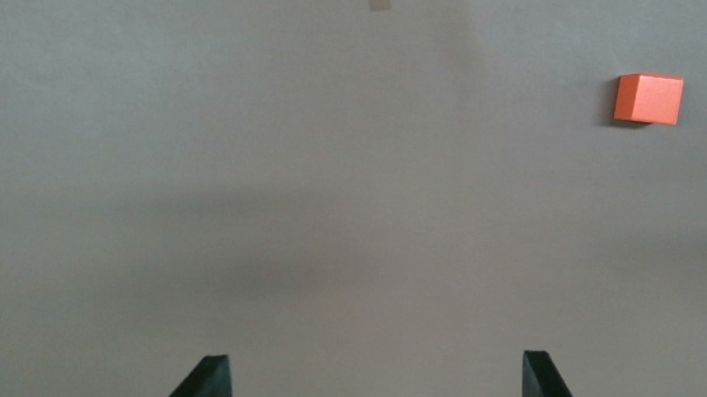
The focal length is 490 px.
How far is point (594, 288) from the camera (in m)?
0.59
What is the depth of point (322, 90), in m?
0.56
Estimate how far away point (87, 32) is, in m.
0.55
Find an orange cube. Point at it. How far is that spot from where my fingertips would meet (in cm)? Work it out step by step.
Where the fingertips would meet: at (380, 361), depth ≈ 16.4 cm
Orange cube: at (649, 98), depth ≈ 51.4 cm
Ahead = object depth - fingertip depth = 51.4 - 16.4 = 35.0 cm
Right of the fingertips ≈ 26.0 cm
Down from the fingertips ≈ -14.2 cm
Distance = √(ahead² + right² + down²) = √(35.0² + 26.0² + (-14.2)²) = 45.9 cm
